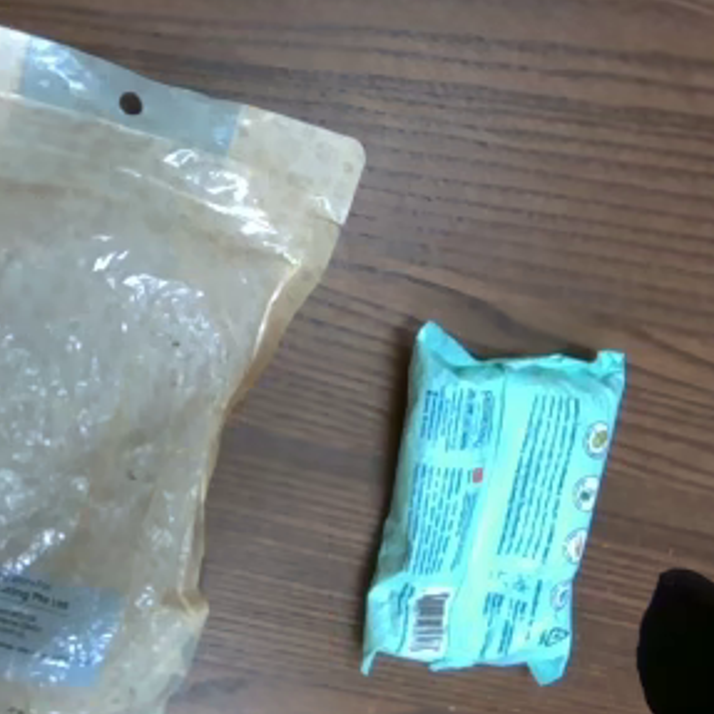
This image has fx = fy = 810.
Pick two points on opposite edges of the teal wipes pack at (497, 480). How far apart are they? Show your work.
Actual size ≈ 11.7 cm
Edge pixels: (462, 668), (520, 360)
Size in the image = √((520 − 462)² + (668 − 360)²) = 313 px
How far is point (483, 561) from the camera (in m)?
0.29
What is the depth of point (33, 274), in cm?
24.3
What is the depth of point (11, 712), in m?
0.26
